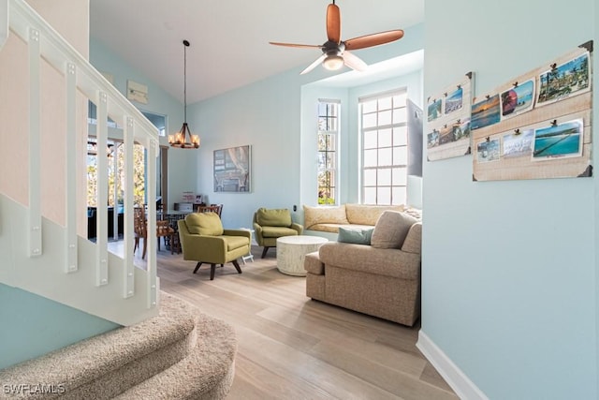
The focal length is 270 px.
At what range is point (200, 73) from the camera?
6.36m

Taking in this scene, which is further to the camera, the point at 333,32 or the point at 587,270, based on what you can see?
the point at 333,32

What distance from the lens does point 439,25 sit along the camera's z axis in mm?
1921

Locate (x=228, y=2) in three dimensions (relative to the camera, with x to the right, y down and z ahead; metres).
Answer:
(-1.11, -3.09, 4.27)

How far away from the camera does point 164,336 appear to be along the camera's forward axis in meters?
1.38

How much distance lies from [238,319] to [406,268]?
1.57 meters

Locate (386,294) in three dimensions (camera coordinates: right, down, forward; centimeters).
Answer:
(77, 84, 241)

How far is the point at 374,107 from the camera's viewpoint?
5758 millimetres

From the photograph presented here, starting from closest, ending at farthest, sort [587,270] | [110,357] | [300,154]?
1. [587,270]
2. [110,357]
3. [300,154]

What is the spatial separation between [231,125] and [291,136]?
1953 mm

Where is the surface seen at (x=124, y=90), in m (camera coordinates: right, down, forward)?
(-4.12, -2.58, 6.43)

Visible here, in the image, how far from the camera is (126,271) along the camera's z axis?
1354mm

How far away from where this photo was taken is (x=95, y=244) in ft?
4.05

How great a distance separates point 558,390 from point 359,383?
3.15 feet

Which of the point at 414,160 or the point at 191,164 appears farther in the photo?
the point at 191,164

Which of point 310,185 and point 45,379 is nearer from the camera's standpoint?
point 45,379

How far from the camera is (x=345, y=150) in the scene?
19.7ft

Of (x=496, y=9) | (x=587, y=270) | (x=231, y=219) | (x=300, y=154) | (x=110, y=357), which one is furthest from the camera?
(x=231, y=219)

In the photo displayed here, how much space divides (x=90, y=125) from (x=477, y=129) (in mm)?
6906

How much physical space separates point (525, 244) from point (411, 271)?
3.70 feet

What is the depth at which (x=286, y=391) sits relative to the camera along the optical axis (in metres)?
1.61

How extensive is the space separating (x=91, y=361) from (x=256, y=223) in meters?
4.06

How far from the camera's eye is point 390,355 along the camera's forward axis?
1.96 m
